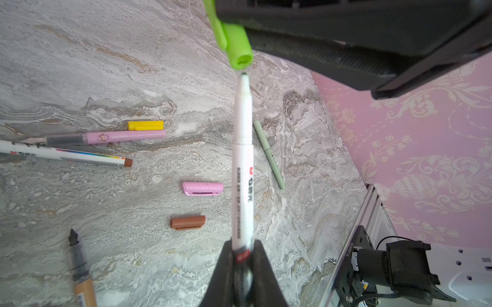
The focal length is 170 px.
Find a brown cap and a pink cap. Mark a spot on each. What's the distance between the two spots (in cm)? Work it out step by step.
Brown cap: pixel (193, 222), depth ≈ 21.9 cm
Pink cap: pixel (193, 189), depth ≈ 23.2 cm
Difference across the image ≈ 3.7 cm
Depth difference = 23.2 - 21.9 = 1.3 cm
Distance = √(difference across the image² + depth difference²) = √(3.7² + 1.3²) = 3.9 cm
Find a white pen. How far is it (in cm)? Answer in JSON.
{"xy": [241, 212], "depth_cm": 7.9}
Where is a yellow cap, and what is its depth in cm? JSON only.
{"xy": [152, 125], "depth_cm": 22.5}
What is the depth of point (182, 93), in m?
0.28
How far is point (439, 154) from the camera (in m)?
0.49
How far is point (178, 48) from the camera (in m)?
0.30
